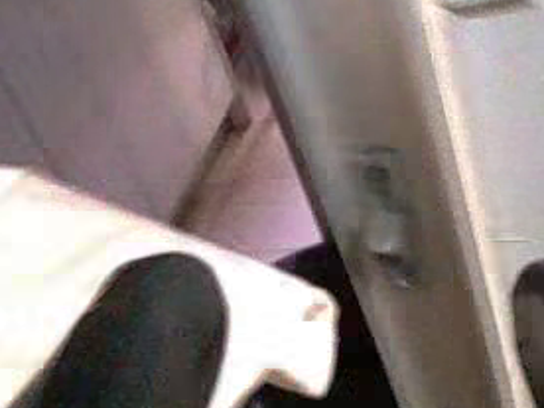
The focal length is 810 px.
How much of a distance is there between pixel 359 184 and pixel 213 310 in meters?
0.17

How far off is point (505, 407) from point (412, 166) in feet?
0.38

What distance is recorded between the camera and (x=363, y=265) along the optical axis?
0.952ft

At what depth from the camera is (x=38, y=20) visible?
36.41 inches

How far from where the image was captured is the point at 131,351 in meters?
0.07

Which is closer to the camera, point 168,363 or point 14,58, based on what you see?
point 168,363

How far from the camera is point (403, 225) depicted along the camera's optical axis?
0.26m

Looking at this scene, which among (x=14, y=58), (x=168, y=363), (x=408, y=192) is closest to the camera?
(x=168, y=363)

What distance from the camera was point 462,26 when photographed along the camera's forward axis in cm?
20.0

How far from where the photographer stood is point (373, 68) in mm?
217

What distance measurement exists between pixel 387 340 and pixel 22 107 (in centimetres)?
68.9

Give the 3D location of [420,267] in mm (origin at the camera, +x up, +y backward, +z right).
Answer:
(-21, -265, 50)

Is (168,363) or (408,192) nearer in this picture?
(168,363)

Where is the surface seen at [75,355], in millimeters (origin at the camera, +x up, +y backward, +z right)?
(-14, -75, -18)

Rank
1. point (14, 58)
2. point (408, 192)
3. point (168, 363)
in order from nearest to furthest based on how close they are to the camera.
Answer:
point (168, 363) < point (408, 192) < point (14, 58)

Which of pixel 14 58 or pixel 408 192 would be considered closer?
pixel 408 192

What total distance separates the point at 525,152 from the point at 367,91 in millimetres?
47

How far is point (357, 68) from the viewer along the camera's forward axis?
221mm

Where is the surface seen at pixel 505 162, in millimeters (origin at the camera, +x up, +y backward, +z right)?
(12, -224, 66)

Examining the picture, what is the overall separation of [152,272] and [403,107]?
14.3 cm

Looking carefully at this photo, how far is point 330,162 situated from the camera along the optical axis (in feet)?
0.85

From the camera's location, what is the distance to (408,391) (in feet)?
1.08
